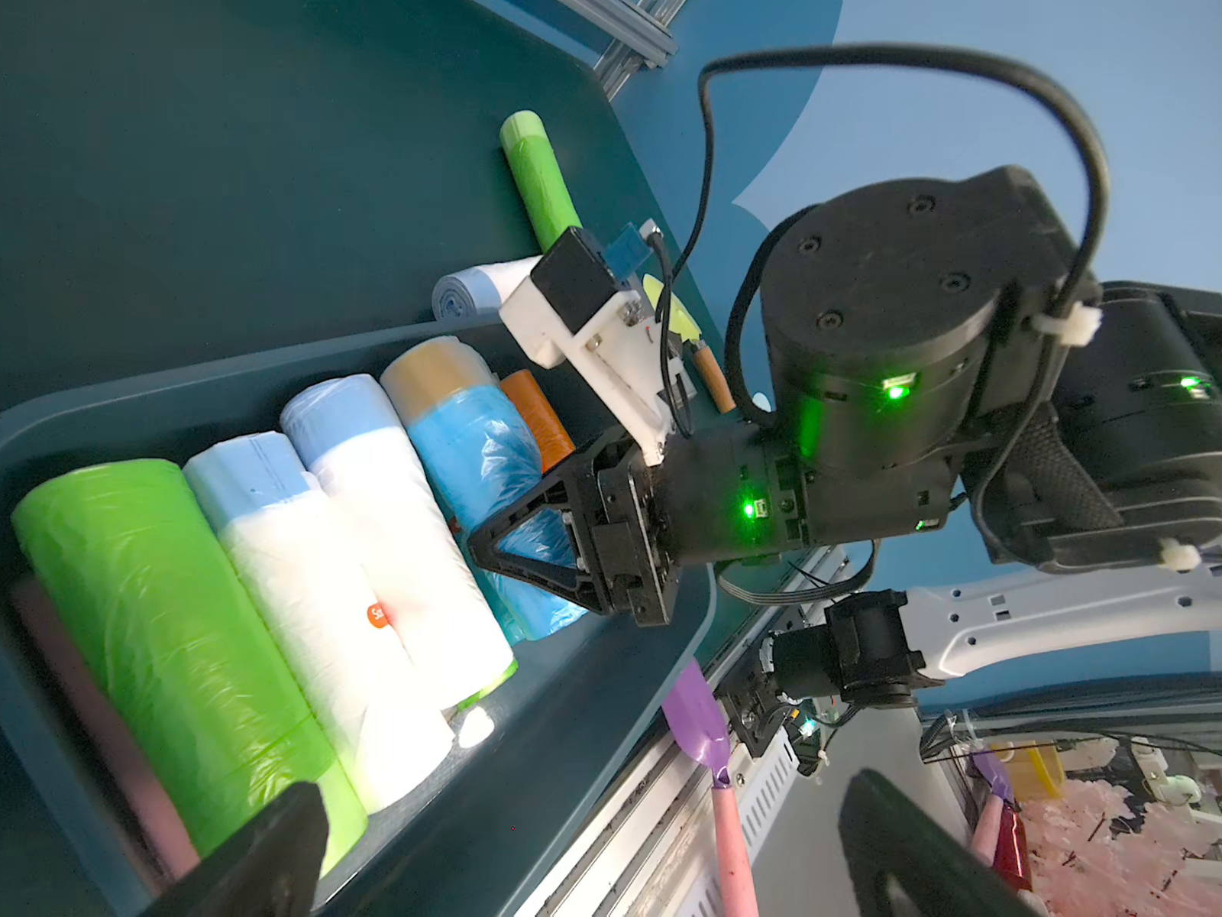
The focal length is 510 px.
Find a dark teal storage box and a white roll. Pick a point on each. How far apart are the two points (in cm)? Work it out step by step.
Dark teal storage box: pixel (463, 845), depth ≈ 25.5 cm
White roll: pixel (276, 520), depth ≈ 19.4 cm
Gap in the image plane ≈ 16.3 cm
Depth gap = 25.5 − 19.4 = 6.1 cm
Total distance = √(gap in the image plane² + depth gap²) = √(16.3² + 6.1²) = 17.4 cm
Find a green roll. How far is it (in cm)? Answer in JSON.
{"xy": [123, 549], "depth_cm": 15.9}
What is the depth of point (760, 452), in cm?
20.8
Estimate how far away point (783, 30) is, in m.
0.608
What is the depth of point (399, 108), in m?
0.431
